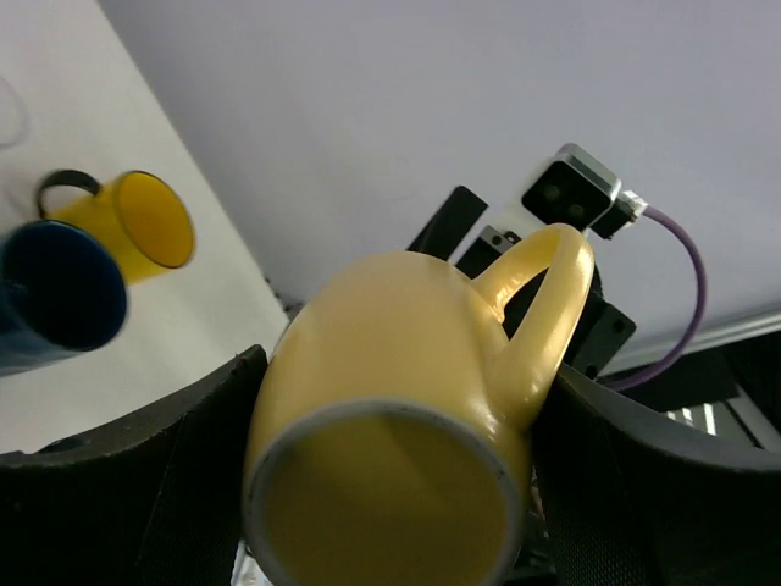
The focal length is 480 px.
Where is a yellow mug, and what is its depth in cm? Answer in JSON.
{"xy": [388, 463], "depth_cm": 8.9}
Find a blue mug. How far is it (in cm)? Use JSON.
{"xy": [64, 292], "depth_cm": 34.4}
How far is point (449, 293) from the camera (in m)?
0.116
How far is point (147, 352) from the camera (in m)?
0.459
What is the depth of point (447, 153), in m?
0.677
